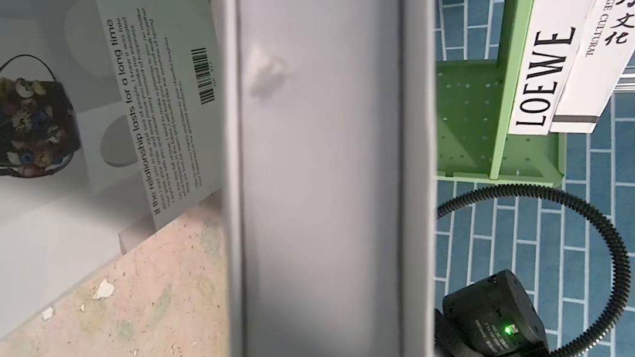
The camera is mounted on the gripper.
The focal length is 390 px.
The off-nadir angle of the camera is 68°.
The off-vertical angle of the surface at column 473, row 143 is 1°.
